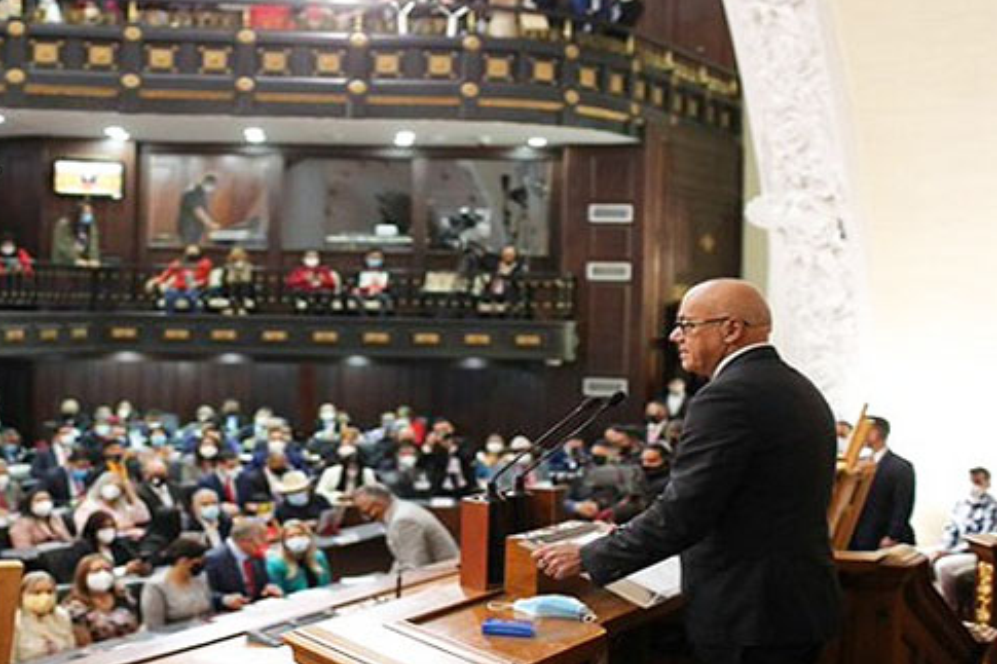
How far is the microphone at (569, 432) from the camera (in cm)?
389.5
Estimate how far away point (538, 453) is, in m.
4.00
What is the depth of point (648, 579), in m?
3.94
